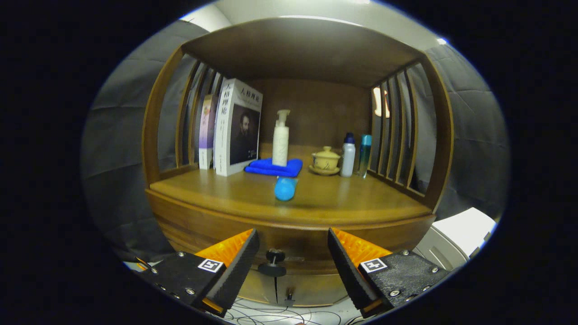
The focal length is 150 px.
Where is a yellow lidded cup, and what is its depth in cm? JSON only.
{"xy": [325, 160], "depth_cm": 37.5}
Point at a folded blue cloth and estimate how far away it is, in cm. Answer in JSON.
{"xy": [274, 167], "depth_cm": 36.1}
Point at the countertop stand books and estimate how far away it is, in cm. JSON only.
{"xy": [237, 126], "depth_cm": 32.5}
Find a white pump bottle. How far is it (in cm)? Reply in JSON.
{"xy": [280, 140], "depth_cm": 39.0}
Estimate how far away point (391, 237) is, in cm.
15.5
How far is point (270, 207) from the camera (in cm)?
19.3
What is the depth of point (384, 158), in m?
0.385
